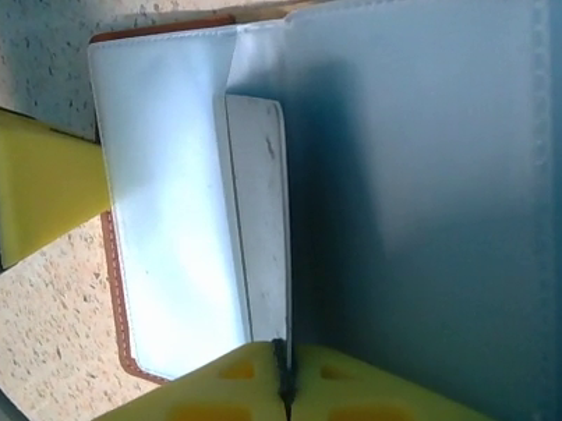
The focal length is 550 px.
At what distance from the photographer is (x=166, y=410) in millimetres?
71

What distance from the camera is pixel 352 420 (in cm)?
7.3

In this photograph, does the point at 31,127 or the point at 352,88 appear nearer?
the point at 352,88

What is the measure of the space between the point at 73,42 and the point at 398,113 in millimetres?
126

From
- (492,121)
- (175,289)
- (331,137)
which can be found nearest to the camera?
(492,121)

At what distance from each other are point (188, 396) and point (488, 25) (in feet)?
0.202

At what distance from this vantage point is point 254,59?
10.3 centimetres

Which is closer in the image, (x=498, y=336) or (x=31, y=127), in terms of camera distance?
(x=498, y=336)

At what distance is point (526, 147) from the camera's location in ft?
0.215

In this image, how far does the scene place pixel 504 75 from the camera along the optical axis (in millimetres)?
66

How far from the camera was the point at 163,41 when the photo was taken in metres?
0.122

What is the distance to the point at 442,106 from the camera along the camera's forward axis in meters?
0.072

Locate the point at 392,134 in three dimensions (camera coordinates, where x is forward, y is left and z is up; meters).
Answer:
(0.079, -0.016, 0.011)

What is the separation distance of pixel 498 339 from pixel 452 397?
0.042 ft

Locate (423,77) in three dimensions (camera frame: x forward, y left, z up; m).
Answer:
(0.074, -0.020, 0.018)

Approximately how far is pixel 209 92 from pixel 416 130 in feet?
0.175

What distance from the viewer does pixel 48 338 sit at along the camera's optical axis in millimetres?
245

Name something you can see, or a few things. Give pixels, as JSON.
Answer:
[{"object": "pale grey card", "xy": [261, 207]}]
